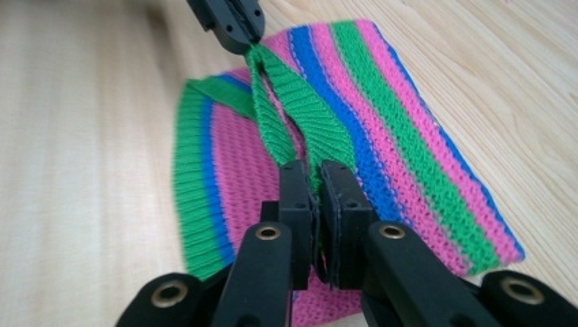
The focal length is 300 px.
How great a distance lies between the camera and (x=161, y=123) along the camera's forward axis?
18.6 centimetres

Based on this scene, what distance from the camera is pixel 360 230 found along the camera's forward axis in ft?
0.25

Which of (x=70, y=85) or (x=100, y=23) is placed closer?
(x=70, y=85)

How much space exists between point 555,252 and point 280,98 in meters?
0.17

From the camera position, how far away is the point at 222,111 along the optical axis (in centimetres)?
18.9

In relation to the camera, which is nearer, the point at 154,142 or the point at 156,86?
the point at 154,142

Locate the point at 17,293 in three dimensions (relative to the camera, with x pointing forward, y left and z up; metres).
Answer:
(0.130, 0.120, -0.058)

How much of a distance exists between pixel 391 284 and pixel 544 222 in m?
0.17

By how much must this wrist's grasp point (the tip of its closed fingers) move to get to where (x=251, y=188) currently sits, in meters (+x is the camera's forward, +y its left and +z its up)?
(0.049, 0.029, -0.007)

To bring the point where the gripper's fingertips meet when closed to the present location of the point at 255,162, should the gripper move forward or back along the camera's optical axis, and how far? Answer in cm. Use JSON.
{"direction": "forward", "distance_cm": 5.7}

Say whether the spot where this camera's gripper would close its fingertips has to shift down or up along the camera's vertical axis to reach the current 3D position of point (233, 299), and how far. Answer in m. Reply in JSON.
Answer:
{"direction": "down", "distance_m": 0.017}

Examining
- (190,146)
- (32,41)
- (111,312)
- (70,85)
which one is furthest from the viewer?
(32,41)

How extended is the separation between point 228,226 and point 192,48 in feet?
0.50

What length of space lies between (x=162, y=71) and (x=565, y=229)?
27.0 centimetres

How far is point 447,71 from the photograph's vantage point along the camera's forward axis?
234 mm

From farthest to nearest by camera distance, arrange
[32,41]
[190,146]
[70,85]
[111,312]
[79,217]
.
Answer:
[32,41] > [70,85] > [190,146] > [79,217] > [111,312]

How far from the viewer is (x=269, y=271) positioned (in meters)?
0.06

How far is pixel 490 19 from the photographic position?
28.0 cm

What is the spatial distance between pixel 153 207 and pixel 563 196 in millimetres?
239

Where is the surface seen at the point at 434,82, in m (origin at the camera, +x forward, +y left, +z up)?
(0.226, -0.112, 0.062)

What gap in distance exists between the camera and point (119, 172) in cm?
16.6

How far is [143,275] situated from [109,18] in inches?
8.40

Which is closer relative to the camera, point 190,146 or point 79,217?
point 79,217

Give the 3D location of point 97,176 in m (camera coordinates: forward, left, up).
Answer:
(0.163, 0.106, -0.007)

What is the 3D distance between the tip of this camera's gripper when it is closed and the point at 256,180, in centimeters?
5.8

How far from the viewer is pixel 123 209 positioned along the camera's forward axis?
154mm

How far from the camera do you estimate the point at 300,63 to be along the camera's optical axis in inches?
7.47
